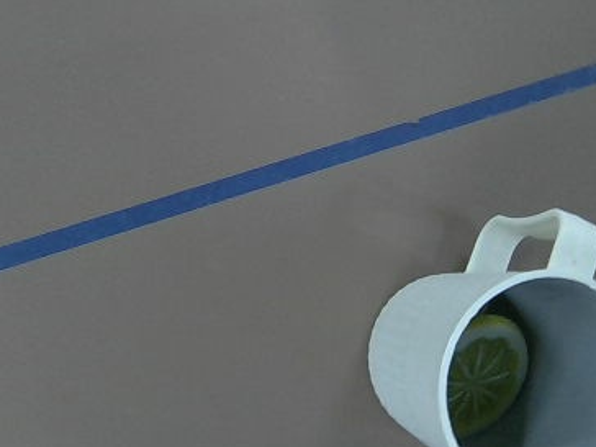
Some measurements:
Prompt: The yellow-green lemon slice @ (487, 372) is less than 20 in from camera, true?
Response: yep

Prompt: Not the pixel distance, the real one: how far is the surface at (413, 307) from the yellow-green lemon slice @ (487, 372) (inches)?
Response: The distance is about 2.1 in.

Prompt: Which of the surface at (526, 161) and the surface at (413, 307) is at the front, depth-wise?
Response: That would be the surface at (413, 307).

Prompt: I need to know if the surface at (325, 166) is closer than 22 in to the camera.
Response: yep

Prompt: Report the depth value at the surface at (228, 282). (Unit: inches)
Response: Close to 13.9 in.

